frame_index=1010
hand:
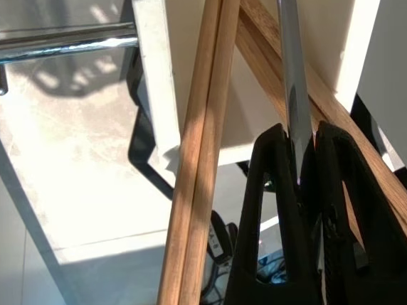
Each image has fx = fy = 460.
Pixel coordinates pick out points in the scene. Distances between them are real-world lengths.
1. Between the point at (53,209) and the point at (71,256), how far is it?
around 20.0cm
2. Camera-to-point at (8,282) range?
around 80.6cm
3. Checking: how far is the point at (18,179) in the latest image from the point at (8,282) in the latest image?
around 25.5cm
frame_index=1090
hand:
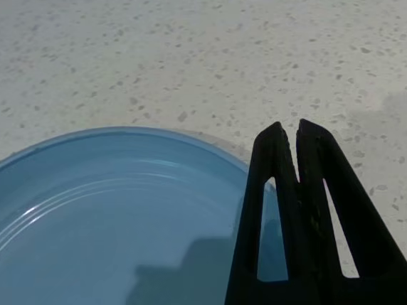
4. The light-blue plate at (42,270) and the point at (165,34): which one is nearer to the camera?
the light-blue plate at (42,270)
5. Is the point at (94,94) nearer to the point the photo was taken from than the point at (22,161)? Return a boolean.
false
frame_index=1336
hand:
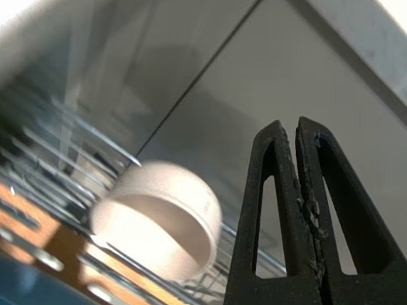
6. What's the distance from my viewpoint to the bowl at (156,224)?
around 44.6cm
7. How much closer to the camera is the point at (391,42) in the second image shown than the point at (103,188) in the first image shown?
85.2cm
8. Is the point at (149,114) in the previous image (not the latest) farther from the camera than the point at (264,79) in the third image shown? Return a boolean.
false
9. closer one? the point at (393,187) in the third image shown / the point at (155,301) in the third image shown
the point at (393,187) in the third image shown
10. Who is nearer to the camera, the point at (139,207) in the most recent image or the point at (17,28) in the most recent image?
the point at (17,28) in the most recent image
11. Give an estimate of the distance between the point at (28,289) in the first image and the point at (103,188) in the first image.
around 26.1cm
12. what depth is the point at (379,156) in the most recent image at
around 35.8cm
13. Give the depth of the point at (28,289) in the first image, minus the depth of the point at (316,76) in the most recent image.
57.0cm
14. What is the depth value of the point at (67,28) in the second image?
around 28.1cm
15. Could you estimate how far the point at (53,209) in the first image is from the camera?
around 108.9cm
